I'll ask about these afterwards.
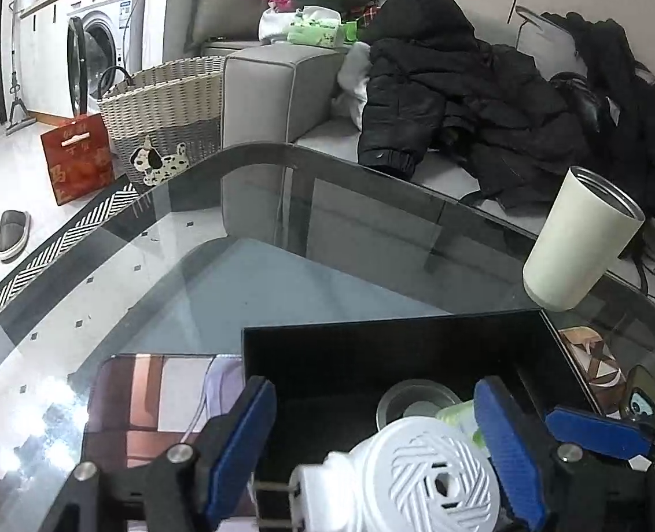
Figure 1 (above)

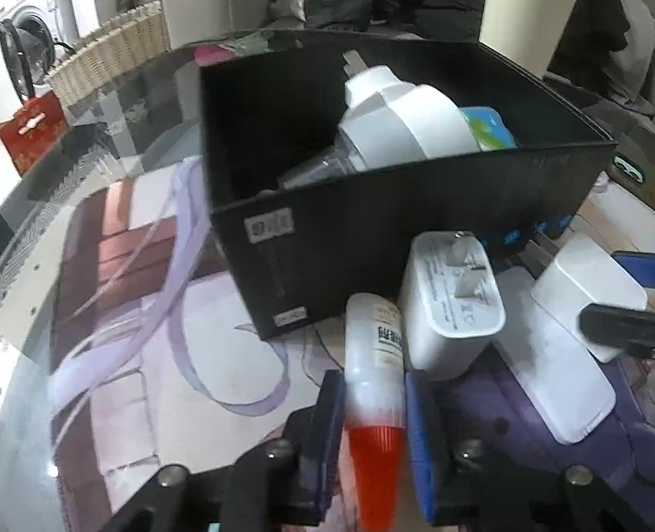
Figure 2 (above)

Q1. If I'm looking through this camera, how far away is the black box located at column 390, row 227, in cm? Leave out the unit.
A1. 11.5

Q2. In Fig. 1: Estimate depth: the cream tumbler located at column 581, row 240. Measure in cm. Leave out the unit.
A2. 23.8

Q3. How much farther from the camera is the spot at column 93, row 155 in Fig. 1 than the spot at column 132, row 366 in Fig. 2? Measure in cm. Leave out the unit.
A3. 90.3

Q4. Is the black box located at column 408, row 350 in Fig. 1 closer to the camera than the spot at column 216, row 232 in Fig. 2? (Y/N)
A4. N.

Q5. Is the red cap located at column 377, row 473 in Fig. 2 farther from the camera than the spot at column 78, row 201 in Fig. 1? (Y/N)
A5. N.

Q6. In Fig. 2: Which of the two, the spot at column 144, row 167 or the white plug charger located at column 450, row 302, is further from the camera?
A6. spot at column 144, row 167

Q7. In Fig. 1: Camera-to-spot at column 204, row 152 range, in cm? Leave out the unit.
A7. 97.3

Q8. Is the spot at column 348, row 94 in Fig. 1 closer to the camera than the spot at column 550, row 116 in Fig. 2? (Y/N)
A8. N.

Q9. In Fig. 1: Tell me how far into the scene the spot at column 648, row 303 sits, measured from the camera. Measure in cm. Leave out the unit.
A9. 33.5

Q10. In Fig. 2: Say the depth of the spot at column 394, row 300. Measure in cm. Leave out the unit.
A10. 15.4

